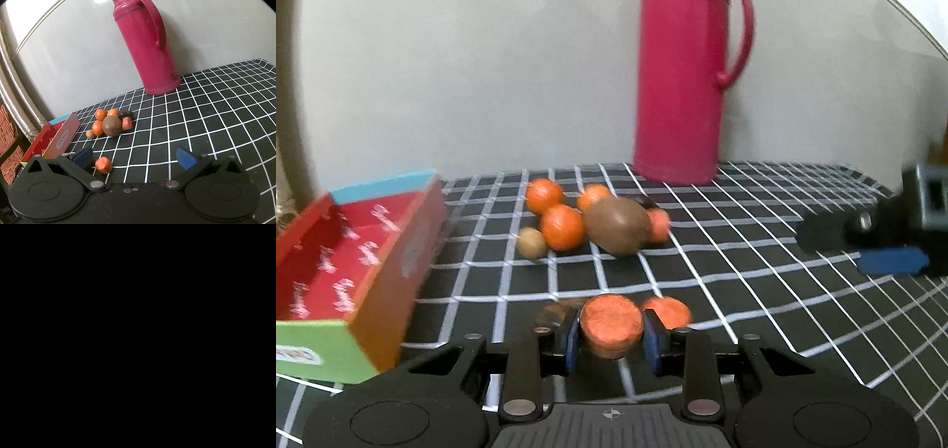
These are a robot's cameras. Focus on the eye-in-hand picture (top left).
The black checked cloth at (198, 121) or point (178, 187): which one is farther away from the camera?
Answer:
The black checked cloth at (198, 121)
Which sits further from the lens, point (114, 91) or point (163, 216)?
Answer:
Point (114, 91)
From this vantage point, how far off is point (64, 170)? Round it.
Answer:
7 cm
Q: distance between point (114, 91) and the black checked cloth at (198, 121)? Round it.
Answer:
42 cm
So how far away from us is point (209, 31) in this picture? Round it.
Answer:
34 cm
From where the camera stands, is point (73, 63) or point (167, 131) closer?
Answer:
Point (167, 131)
